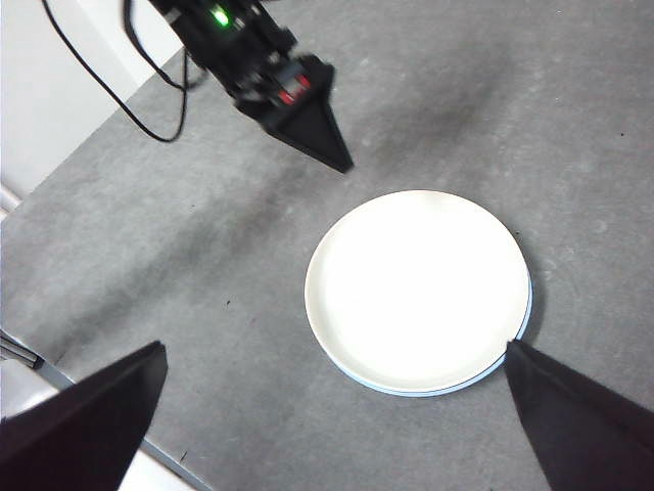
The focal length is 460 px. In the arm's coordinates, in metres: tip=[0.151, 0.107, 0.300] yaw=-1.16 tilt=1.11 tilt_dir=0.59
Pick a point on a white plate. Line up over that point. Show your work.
White plate: at (419, 285)
Going straight down, the gripper lands: below the picture
Error right in the picture: about -0.006 m
Error up in the picture: about 0.202 m
Picture right, in the arm's axes = (cos(yaw), sin(yaw)) = (cos(-1.16), sin(-1.16)) = (0.399, -0.917)
Picture up, in the arm's axes = (-sin(yaw), cos(yaw)) = (0.917, 0.399)
Move = error right * picture right + error up * picture up = -0.006 * (0.399, -0.917) + 0.202 * (0.917, 0.399) = (0.183, 0.086) m
New position = tip + move = (0.151, 0.107) + (0.183, 0.086) = (0.334, 0.193) m
Length of the move = sqrt(0.183^2 + 0.086^2) = 0.202 m
Lined up already (within 0.02 m)? 0.202 >= 0.02, so no
